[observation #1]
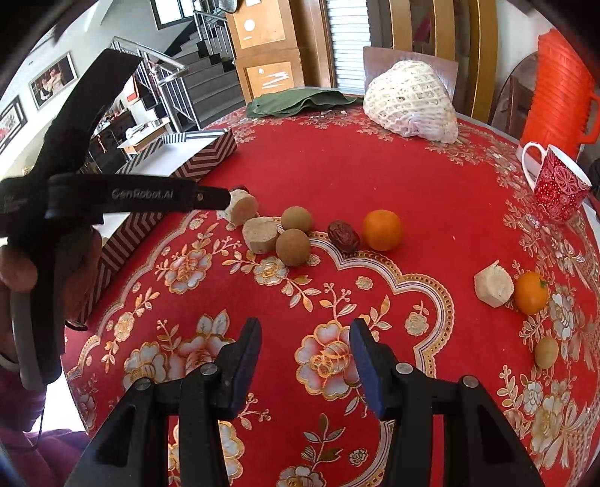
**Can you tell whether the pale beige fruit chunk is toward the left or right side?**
Right

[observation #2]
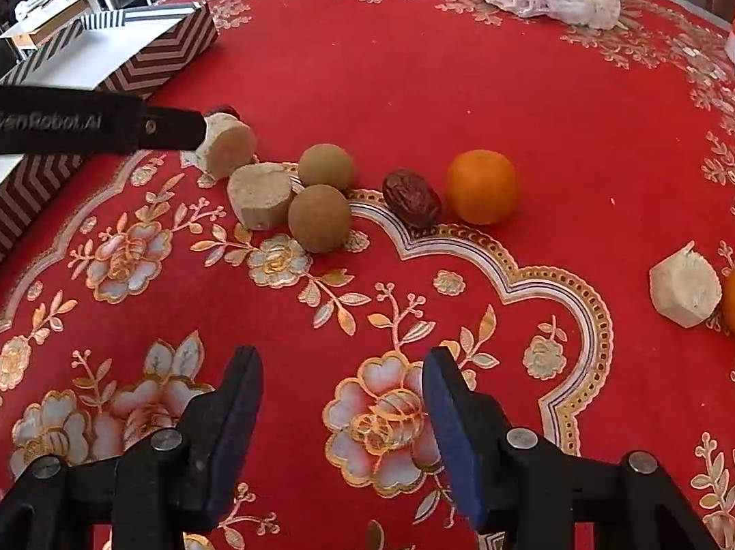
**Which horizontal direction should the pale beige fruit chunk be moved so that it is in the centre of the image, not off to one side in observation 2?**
Left

